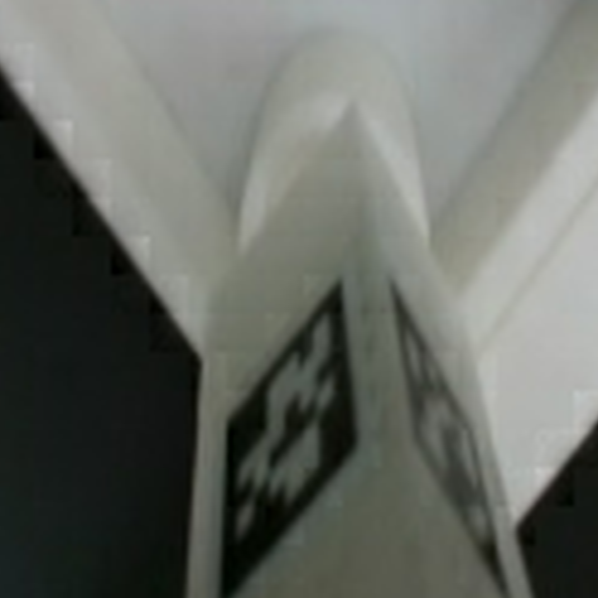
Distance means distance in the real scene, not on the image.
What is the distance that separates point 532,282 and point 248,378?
0.056 metres

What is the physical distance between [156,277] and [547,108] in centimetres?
7.3

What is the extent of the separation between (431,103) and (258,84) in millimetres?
35

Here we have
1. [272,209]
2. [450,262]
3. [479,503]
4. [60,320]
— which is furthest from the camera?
[60,320]

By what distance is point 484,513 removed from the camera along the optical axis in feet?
0.297

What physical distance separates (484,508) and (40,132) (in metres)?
0.110

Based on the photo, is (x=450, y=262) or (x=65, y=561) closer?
(x=450, y=262)

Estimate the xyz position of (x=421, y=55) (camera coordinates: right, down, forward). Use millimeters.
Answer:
(25, -27, 151)

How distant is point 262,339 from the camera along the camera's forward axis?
0.104 meters

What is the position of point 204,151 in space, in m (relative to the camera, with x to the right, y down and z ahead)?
(-0.019, -0.017, 0.159)

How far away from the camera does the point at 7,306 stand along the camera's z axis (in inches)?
6.81

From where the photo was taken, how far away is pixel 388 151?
0.427ft

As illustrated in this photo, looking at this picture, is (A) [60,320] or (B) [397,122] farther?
(A) [60,320]

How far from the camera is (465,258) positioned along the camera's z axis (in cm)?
13.8

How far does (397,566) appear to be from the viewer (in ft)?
0.219

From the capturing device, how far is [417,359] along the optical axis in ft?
0.291

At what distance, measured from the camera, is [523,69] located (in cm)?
14.9

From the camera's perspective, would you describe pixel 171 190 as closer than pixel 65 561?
Yes

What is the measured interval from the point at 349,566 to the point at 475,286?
6.8cm

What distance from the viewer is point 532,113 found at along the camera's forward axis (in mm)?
141

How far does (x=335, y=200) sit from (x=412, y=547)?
4.5cm

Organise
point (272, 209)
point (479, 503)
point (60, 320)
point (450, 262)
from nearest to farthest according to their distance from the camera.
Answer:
point (479, 503) < point (272, 209) < point (450, 262) < point (60, 320)

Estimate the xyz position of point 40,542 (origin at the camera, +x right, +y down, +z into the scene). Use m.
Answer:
(-0.062, 0.033, 0.187)
